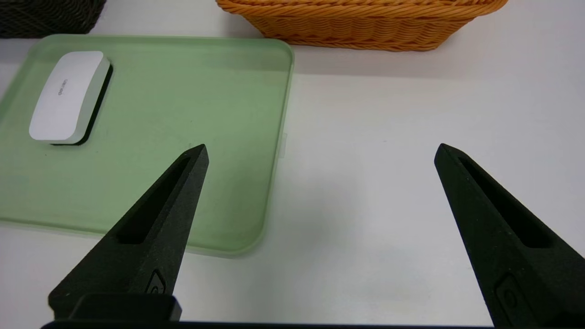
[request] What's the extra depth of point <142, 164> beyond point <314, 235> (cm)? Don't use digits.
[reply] Five centimetres
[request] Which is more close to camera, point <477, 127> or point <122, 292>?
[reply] Point <122, 292>
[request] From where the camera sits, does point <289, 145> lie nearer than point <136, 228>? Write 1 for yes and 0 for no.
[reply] 0
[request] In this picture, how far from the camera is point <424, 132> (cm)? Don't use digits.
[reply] Thirty-two centimetres
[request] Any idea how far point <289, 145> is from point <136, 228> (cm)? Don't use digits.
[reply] Twenty-six centimetres
